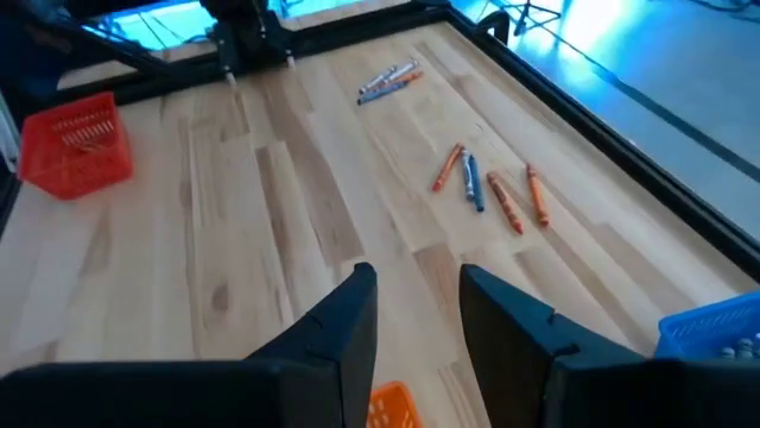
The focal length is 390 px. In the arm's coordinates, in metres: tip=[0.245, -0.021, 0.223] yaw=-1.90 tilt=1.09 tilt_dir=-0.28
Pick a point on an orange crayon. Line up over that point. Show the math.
Orange crayon: pixel (542, 214)
Going straight down, the gripper lands: below the picture
Gap right in the picture ≈ 0.133 m
Gap up in the picture ≈ 0.216 m
Picture right, in the arm's axes = (cos(yaw), sin(yaw)) = (cos(-1.90), sin(-1.90)) = (-0.323, -0.946)
Picture up, in the arm's axes = (-sin(yaw), cos(yaw)) = (0.946, -0.323)
Move = gap right · picture right + gap up · picture up = 0.133 · (-0.323, -0.946) + 0.216 · (0.946, -0.323) = (0.161, -0.196) m
New position = tip + move = (0.245, -0.021) + (0.161, -0.196) = (0.406, -0.217) m
Distance to move = √(0.161² + (-0.196)²) = 0.254 m
Lined up before the move (within 0.02 m)? 0.254 ≥ 0.02, so no
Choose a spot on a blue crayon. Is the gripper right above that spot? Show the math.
Blue crayon: pixel (473, 164)
Going straight down, the gripper lands: below the picture
Gap right in the picture ≈ 0.071 m
Gap up in the picture ≈ 0.298 m
Picture right, in the arm's axes = (cos(yaw), sin(yaw)) = (cos(-1.90), sin(-1.90)) = (-0.323, -0.946)
Picture up, in the arm's axes = (-sin(yaw), cos(yaw)) = (0.946, -0.323)
Move = gap right · picture right + gap up · picture up = 0.071 · (-0.323, -0.946) + 0.298 · (0.946, -0.323) = (0.259, -0.163) m
New position = tip + move = (0.245, -0.021) + (0.259, -0.163) = (0.504, -0.184) m
Distance to move = √(0.259² + (-0.163)²) = 0.306 m
Lined up (within 0.02 m)? 0.306 ≥ 0.02, so no
